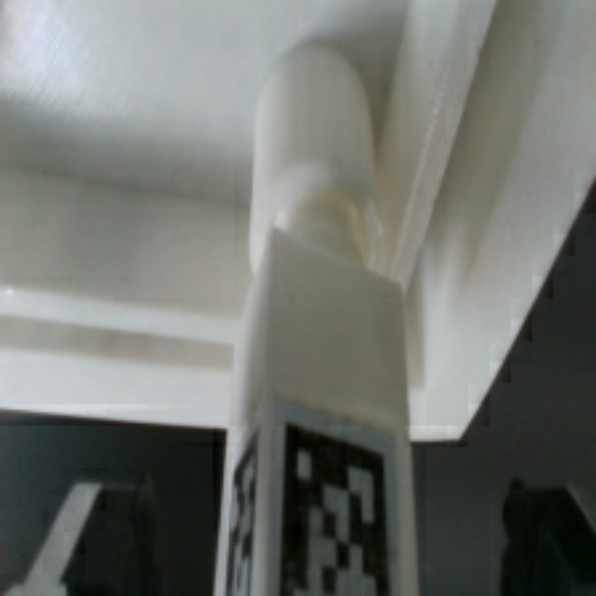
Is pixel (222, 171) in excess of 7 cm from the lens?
Yes
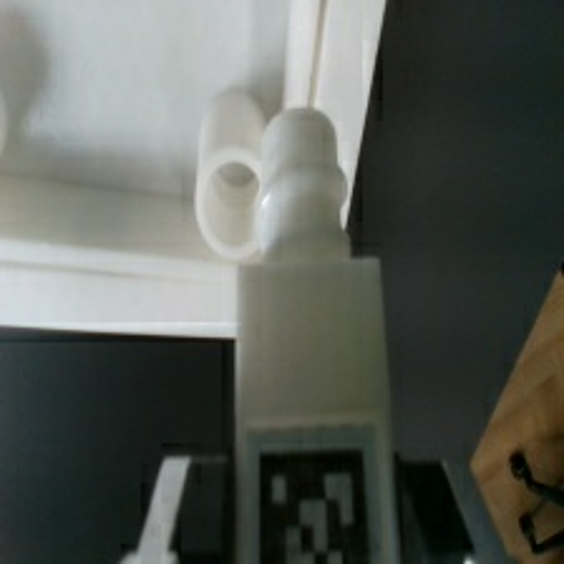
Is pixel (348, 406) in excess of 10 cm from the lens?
No
